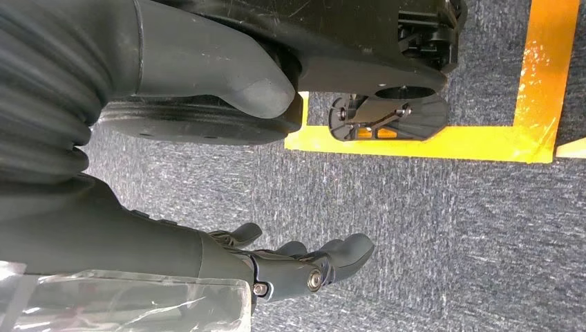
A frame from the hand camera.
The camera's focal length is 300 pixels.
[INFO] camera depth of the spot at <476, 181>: 667 millimetres.
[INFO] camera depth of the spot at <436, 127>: 700 millimetres.
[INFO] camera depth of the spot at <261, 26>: 144 millimetres.
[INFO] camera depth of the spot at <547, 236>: 601 millimetres.
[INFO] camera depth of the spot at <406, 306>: 753 millimetres.
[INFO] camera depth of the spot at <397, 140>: 760 millimetres.
